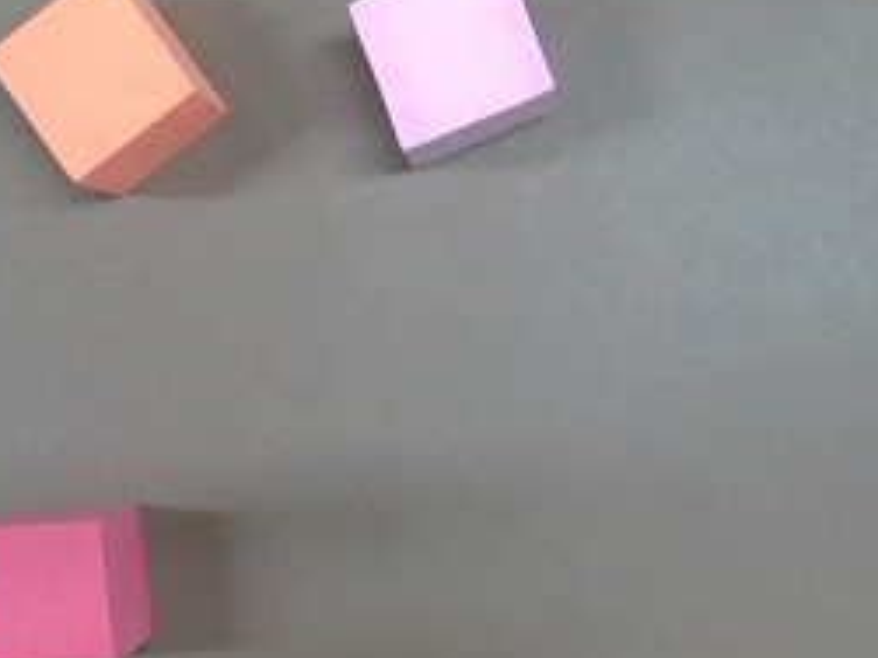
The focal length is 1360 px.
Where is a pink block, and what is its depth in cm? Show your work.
Position in the image: (445, 36)
Endpoints: (379, 81), (534, 24)
Span in pixels = sqrt((534 - 379)**2 + (81 - 24)**2) = 165 px
True span ~ 6.2 cm
Depth = focal length * true span / span in pixels = 1360 * 6.2 / 165 = 51.1 cm
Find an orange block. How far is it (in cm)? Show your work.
Position in the image: (96, 71)
Endpoints: (41, 134), (174, 32)
Span in pixels = sqrt((174 - 41)**2 + (134 - 32)**2) = 168 px
True span ~ 6.5 cm
Depth = focal length * true span / span in pixels = 1360 * 6.5 / 168 = 52.6 cm
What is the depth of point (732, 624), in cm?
59.7
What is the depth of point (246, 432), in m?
0.60
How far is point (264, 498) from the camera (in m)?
0.60
